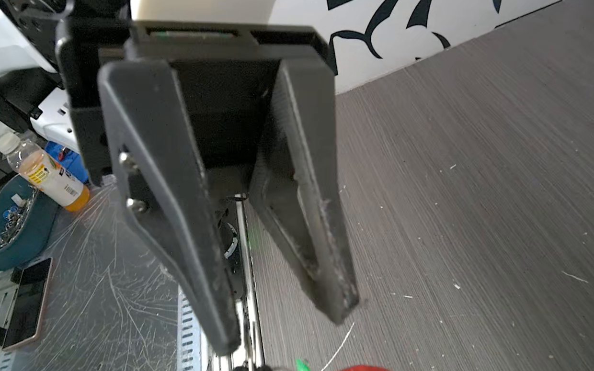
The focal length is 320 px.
Query: Give me the depth of the point at (429, 309). No need to be exact. Say it as you would aloud.
Result: Forty-two centimetres.
Query: distance camera the point at (2, 142)
No need to be exact. Say it as you would aloud.
Result: Fifty-five centimetres.
Query: Camera distance of the point at (425, 172)? No need to be exact. Say it as you would aloud.
Result: Fifty-three centimetres.
Query: From the camera's point of view, which is nearer: the point at (252, 143) or the point at (583, 252)?
Result: The point at (252, 143).
Query: What's the distance to the point at (550, 351) from the camera position? No need to be exact. Say it as you would aloud.
Result: Thirty-seven centimetres.
Query: What is the distance between the camera and the point at (254, 119)? No need to be exact. Say it as you would aloud.
Result: Thirteen centimetres.
